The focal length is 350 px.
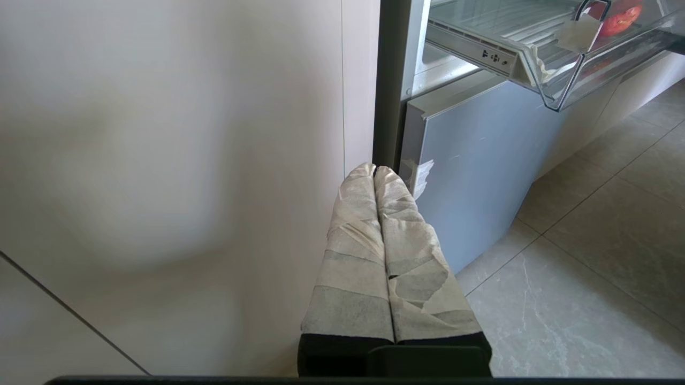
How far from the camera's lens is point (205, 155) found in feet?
1.40

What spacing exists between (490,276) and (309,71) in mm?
1018

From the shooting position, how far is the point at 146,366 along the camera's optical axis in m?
0.58

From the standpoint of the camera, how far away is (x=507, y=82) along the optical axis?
24.54 inches

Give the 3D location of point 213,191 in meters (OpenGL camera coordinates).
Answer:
(-0.173, 0.006, -0.463)

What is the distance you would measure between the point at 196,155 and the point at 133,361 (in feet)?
1.25

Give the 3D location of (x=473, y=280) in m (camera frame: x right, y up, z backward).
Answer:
(0.442, -0.287, -1.182)

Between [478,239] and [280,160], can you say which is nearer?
[280,160]

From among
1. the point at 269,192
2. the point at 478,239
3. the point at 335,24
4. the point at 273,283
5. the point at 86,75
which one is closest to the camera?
the point at 86,75

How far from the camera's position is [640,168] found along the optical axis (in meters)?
1.53

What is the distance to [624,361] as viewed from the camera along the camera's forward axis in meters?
1.01

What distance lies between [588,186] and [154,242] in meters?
1.63

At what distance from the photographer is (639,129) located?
170.5 cm

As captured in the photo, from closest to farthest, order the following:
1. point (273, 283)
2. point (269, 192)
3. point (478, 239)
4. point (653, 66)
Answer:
point (269, 192) → point (273, 283) → point (478, 239) → point (653, 66)

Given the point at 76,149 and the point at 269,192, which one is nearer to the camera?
the point at 76,149

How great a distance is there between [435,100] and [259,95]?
0.963 ft

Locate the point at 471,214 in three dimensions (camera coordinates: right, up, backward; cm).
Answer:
(33.2, -4.9, -90.9)

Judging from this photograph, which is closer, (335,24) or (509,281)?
(335,24)

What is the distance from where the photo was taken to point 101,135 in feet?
1.13

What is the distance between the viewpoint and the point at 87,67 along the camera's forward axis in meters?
0.31

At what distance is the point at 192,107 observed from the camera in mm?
384

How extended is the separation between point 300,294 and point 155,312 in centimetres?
30.9

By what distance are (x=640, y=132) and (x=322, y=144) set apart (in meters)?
1.89
